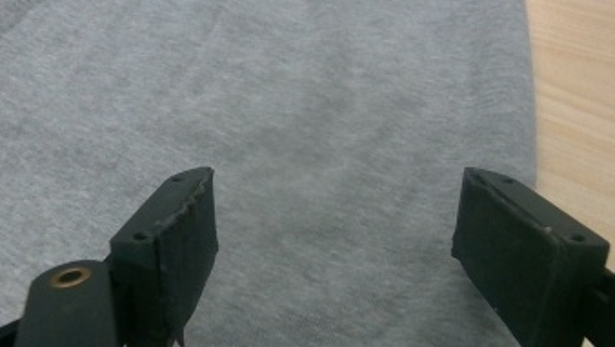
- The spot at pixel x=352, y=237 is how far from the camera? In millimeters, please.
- I'd estimate 128 mm.
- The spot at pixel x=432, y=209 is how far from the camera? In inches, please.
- I'd say 5.2 in.
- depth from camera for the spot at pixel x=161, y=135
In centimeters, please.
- The spot at pixel x=161, y=135 sits about 14.8 cm away.
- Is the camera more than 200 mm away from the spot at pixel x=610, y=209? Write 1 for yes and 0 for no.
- 0
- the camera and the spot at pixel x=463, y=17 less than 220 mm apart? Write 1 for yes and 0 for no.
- 1
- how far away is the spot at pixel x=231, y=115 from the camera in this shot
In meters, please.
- 0.151 m or so.
